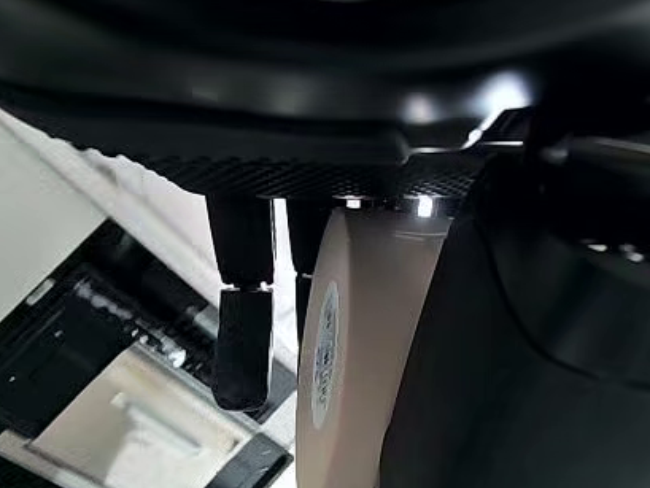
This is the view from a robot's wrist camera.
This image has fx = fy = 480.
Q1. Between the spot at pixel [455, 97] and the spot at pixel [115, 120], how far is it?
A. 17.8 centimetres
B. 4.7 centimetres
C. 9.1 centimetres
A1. B

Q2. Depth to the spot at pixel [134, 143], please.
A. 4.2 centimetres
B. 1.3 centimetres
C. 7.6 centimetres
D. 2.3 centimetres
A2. C

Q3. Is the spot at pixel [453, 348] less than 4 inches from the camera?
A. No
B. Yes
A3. B

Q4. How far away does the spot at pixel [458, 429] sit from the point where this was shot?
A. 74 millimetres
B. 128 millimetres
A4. A

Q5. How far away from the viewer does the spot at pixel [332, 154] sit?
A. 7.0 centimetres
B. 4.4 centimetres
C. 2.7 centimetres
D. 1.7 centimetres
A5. A

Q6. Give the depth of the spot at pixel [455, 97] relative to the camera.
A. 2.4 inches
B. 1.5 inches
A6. A

